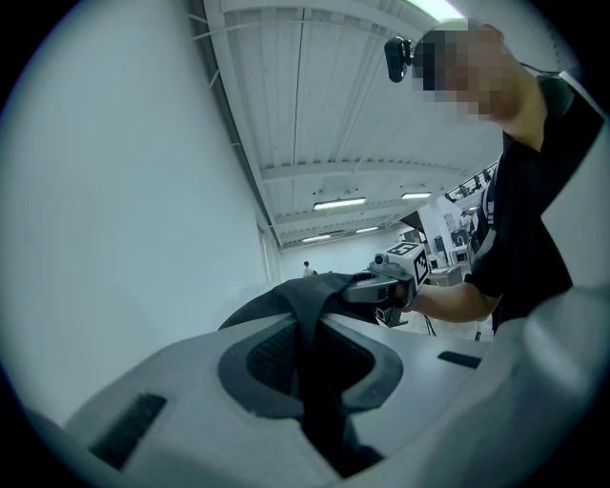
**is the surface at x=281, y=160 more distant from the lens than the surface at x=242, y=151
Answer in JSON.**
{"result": true}

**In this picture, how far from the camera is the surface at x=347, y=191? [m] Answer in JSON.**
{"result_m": 2.97}

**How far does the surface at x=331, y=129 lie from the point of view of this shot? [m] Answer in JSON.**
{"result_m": 1.46}

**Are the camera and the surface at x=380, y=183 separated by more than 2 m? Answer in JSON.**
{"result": true}

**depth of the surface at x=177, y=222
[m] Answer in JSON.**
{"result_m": 0.42}

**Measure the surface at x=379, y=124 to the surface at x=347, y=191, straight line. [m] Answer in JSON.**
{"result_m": 1.60}

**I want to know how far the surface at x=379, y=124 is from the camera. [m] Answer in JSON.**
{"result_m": 1.43}

